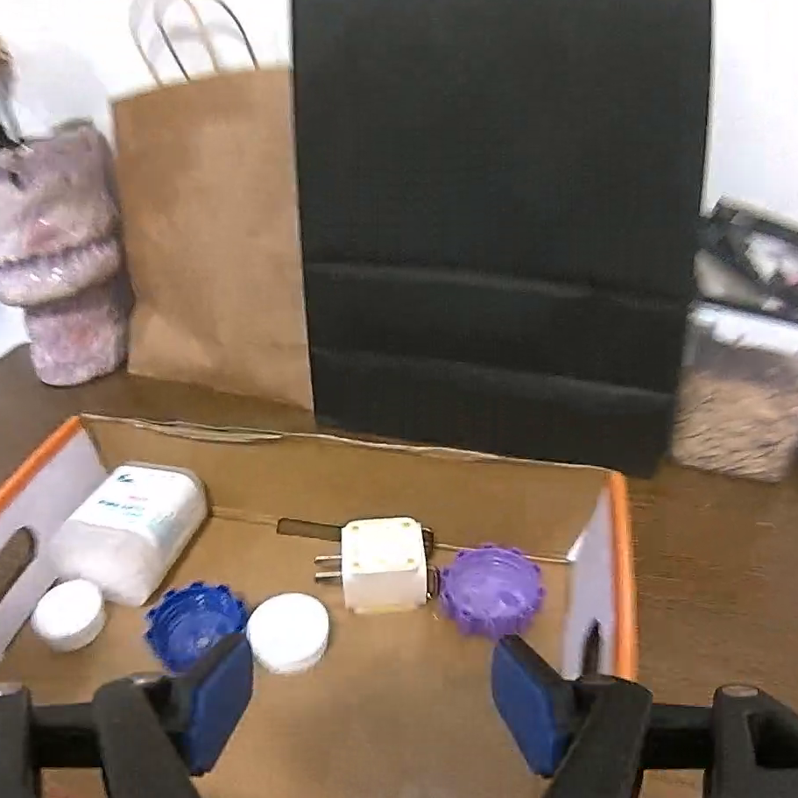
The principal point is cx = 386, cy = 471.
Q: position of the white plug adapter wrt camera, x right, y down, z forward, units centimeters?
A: (0.5, 3.5, 32.9)
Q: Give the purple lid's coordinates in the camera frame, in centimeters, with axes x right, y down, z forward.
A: (6.0, 4.7, 32.5)
